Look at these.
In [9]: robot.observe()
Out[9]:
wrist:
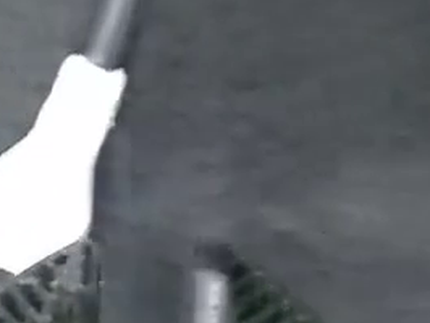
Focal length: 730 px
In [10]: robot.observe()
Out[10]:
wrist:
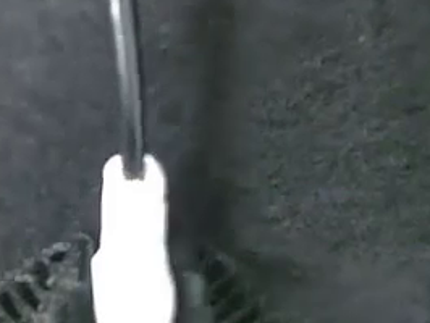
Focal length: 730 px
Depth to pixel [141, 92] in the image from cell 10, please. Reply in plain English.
The camera's distance to pixel [141, 92] in the image from cell 10 comes out to 102 mm.
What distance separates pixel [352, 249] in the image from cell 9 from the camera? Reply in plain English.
The range from the camera to pixel [352, 249] in the image from cell 9 is 145 mm.
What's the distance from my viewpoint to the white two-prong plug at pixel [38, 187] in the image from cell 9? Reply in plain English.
The distance between the lens and the white two-prong plug at pixel [38, 187] in the image from cell 9 is 131 mm.
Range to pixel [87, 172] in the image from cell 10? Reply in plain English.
The range from the camera to pixel [87, 172] in the image from cell 10 is 113 mm.
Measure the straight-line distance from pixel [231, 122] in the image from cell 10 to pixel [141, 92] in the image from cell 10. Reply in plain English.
The 3D distance between pixel [231, 122] in the image from cell 10 and pixel [141, 92] in the image from cell 10 comes to 15 mm.
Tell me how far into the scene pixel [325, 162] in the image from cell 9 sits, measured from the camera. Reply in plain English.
Pixel [325, 162] in the image from cell 9 lies at roughly 134 mm from the camera.
